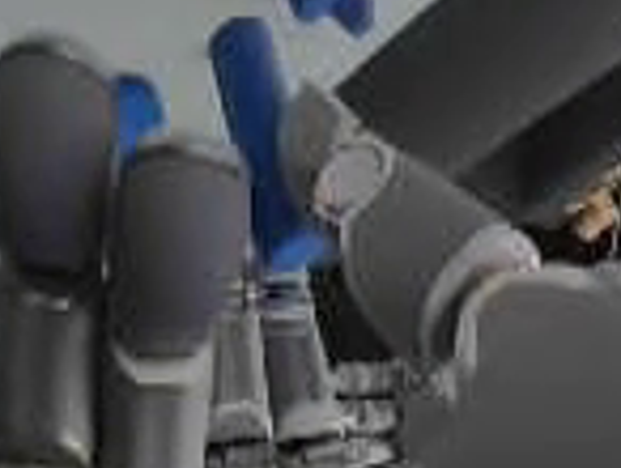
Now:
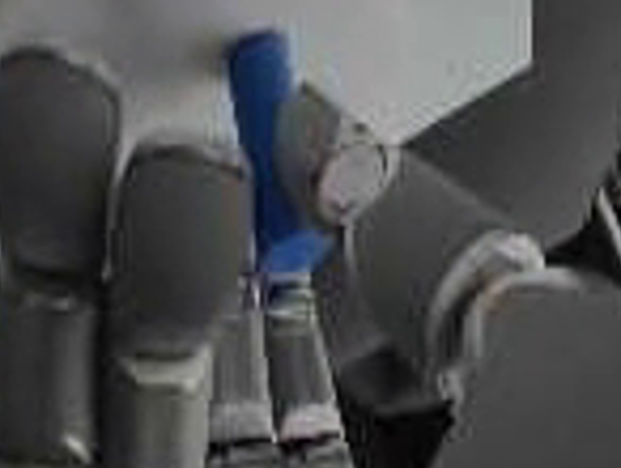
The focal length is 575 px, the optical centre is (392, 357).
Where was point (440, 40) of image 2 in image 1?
out of view
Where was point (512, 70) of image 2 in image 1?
out of view
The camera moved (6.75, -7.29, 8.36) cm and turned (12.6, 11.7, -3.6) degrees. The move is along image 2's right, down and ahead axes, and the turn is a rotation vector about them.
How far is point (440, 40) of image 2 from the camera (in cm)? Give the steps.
Match in image 1: out of view, so can't triangulate
Depth by eye: about 18.5 cm
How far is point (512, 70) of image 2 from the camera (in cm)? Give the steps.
Match in image 1: out of view, so can't triangulate
Depth by eye: about 22.9 cm
